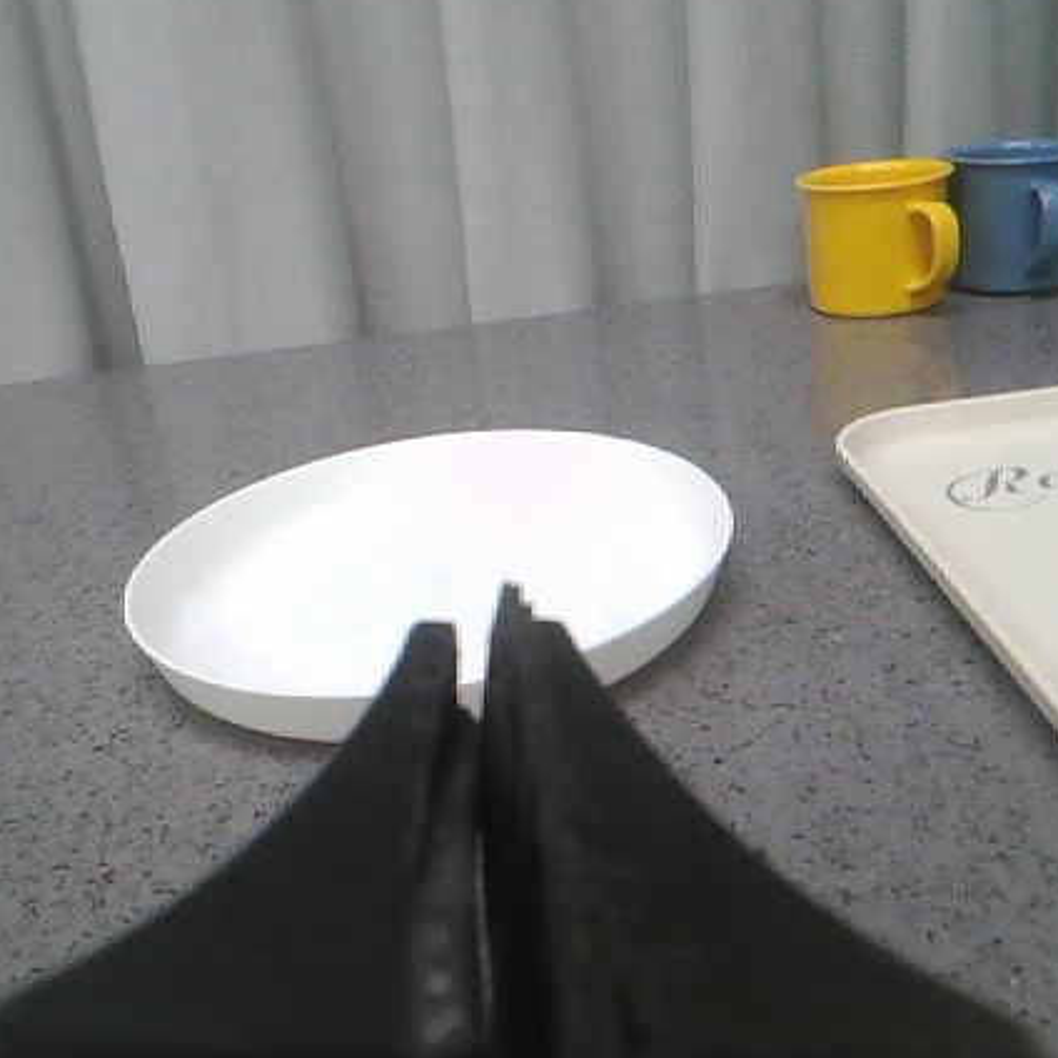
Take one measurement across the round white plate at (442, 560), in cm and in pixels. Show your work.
Actual size ≈ 17.7 cm
Opposite edges: (132, 642), (732, 511)
Size in the image = √((732 - 132)² + (642 - 511)²) = 614 px
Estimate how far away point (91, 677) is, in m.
0.365
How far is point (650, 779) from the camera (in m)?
0.087
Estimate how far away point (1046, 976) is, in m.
0.213
